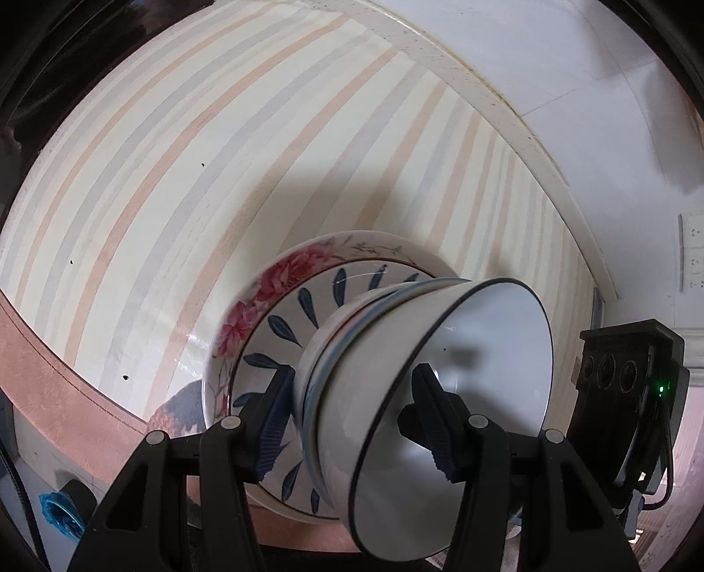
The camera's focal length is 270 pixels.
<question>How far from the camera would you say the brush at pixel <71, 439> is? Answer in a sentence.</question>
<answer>No brush in view, so I can't say.</answer>
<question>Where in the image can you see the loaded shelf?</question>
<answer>I can't find the loaded shelf in this picture.</answer>
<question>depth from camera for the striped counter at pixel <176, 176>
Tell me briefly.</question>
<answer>Roughly 5.9 in.</answer>
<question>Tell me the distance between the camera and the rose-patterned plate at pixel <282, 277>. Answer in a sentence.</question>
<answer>Its depth is about 5.5 in.</answer>
